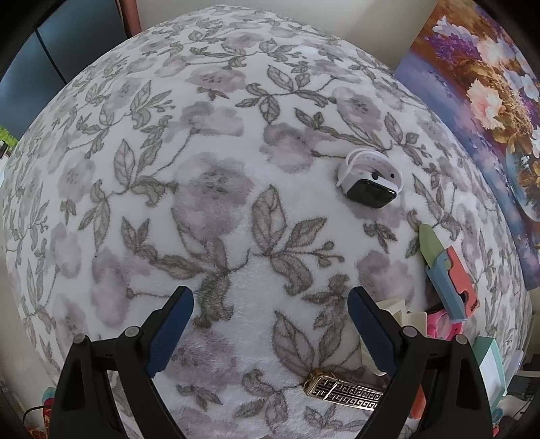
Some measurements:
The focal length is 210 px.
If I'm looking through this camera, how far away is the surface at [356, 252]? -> 0.15 metres
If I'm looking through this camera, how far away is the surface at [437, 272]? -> 0.13 metres
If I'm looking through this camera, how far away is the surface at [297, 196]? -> 0.16 metres
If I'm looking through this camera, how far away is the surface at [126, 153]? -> 0.16 metres
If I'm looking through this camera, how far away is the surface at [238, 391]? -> 0.12 metres
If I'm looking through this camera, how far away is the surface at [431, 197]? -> 0.18 metres
